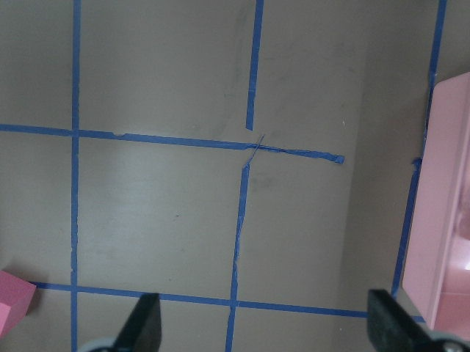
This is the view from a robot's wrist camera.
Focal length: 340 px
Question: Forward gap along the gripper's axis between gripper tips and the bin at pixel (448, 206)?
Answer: About 23.0 centimeters, forward only.

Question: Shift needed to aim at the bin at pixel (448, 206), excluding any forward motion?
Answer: Adjust 22.7 centimeters right and 0.1 centimeters up.

